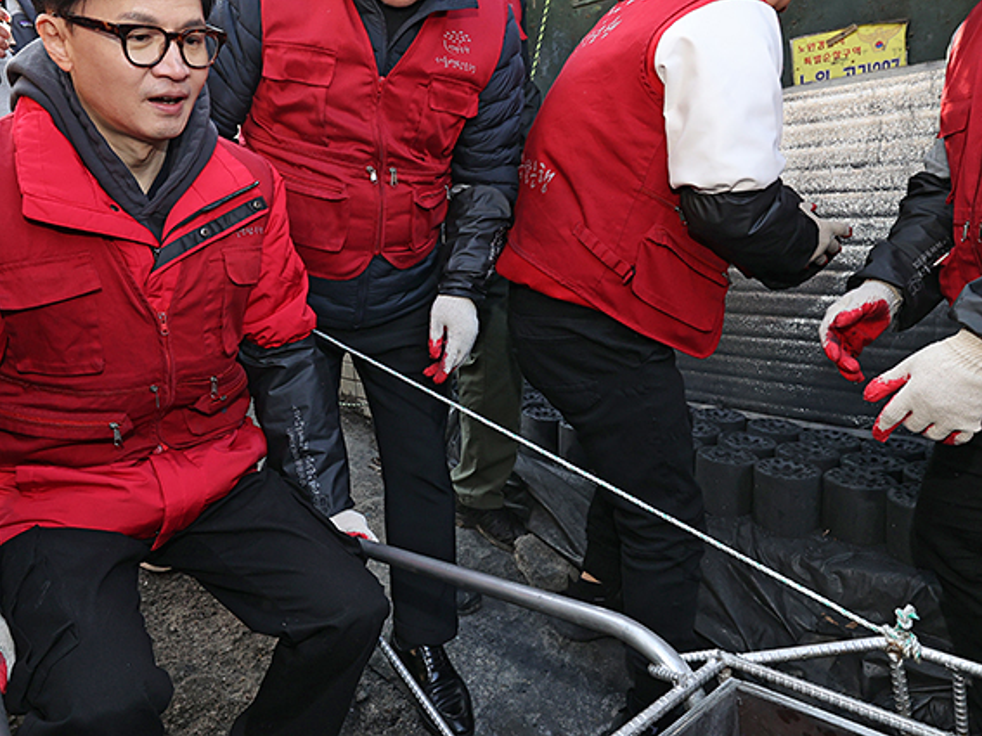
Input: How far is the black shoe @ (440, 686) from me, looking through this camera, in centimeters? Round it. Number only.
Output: 153
